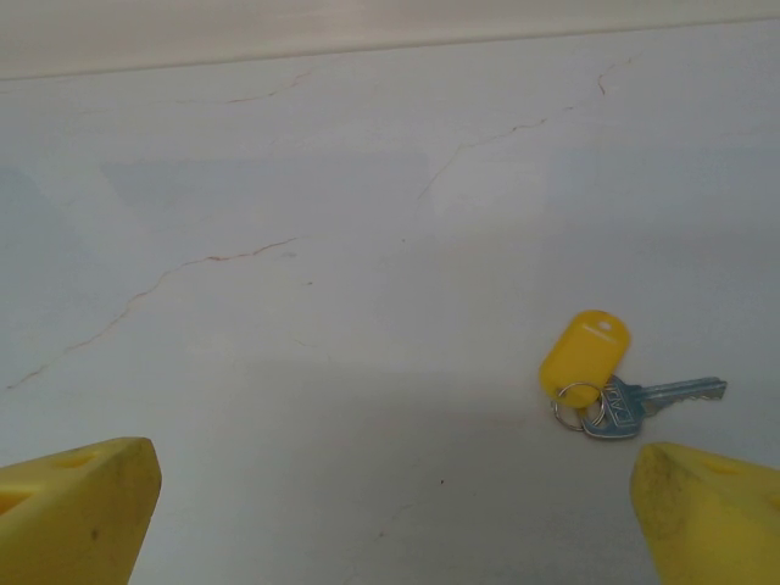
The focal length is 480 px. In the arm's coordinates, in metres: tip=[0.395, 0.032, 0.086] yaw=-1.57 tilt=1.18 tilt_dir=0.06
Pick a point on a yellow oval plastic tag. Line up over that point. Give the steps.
Yellow oval plastic tag: pixel (585, 351)
Going straight down, the gripper lands at: (426, 551)
Gap right in the picture ≈ 0.063 m
Gap up in the picture ≈ 0.065 m
Picture right, in the arm's axes = (cos(yaw), sin(yaw)) = (cos(-1.57), sin(-1.57)) = (0.001, -1.000)
Picture up, in the arm's axes = (-sin(yaw), cos(yaw)) = (1.000, 0.001)
Move = gap right × picture right + gap up × picture up = 0.063 × (0.001, -1.000) + 0.065 × (1.000, 0.001) = (0.065, -0.063) m
Target = tip + move = (0.395, 0.032) + (0.065, -0.063) = (0.460, -0.031) m
Distance to move = √(0.065² + (-0.063)²) = 0.091 m
Already lined up (within 0.02 m)? 0.091 ≥ 0.02, so no
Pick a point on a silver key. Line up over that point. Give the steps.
Silver key: pixel (646, 400)
Going straight down, the gripper lands at: (426, 551)
Gap right in the picture ≈ 0.080 m
Gap up in the picture ≈ 0.045 m
Picture right, in the arm's axes = (cos(yaw), sin(yaw)) = (cos(-1.57), sin(-1.57)) = (0.001, -1.000)
Picture up, in the arm's axes = (-sin(yaw), cos(yaw)) = (1.000, 0.001)
Move = gap right × picture right + gap up × picture up = 0.080 × (0.001, -1.000) + 0.045 × (1.000, 0.001) = (0.045, -0.080) m
Target = tip + move = (0.395, 0.032) + (0.045, -0.080) = (0.440, -0.048) m
Distance to move = √(0.045² + (-0.080)²) = 0.092 m
Already lined up (within 0.02 m)? 0.092 ≥ 0.02, so no
